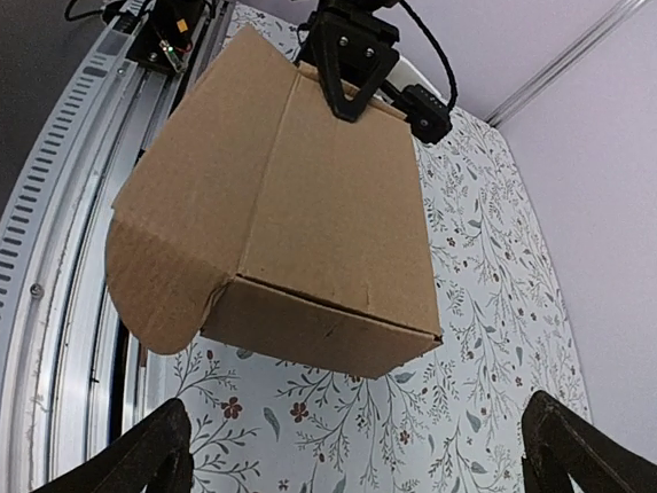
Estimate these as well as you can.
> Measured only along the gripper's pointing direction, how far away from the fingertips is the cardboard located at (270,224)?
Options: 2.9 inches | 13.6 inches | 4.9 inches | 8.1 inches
2.9 inches
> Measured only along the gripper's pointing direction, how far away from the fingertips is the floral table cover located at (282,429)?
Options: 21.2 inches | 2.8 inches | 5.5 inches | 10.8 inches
5.5 inches
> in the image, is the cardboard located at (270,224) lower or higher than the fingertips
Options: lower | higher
higher
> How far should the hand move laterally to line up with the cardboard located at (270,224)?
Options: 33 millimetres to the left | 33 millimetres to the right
33 millimetres to the left
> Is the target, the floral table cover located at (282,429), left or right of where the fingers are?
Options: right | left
left
